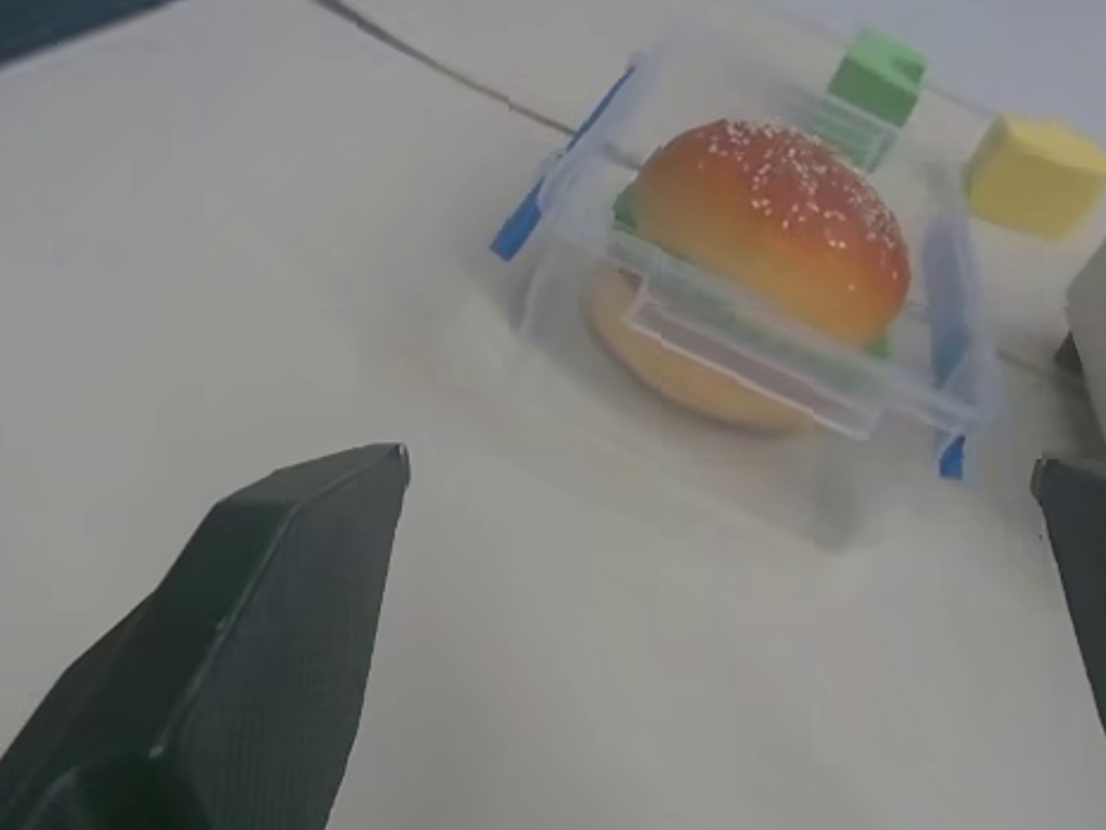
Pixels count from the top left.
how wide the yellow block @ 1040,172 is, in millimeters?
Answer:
74 millimeters
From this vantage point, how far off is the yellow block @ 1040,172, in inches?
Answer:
19.4 inches
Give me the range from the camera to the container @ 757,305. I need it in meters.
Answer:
0.263 meters
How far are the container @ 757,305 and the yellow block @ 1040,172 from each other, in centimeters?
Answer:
30.5 centimeters
